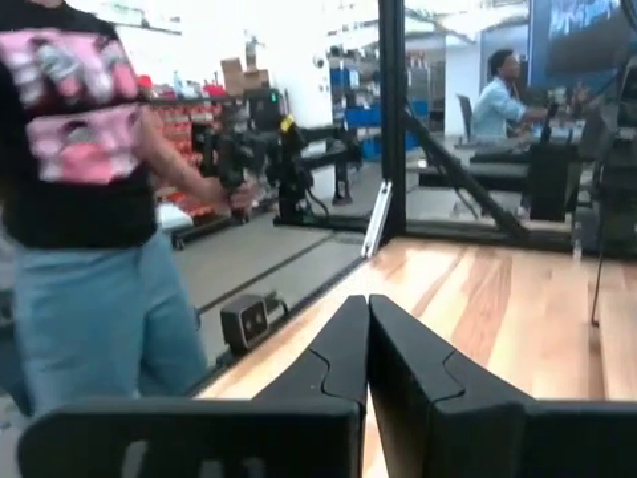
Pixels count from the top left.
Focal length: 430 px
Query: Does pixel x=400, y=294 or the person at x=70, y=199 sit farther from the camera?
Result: person at x=70, y=199
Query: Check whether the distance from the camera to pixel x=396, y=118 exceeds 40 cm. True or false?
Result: true
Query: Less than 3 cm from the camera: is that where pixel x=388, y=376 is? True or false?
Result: false
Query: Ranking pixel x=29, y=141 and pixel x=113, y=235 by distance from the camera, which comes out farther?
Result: pixel x=113, y=235
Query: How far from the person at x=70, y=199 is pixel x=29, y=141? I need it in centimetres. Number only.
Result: 11.1
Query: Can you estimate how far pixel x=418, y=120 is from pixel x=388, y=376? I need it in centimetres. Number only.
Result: 77.5
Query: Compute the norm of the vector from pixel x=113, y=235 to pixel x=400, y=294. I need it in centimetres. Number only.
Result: 54.7
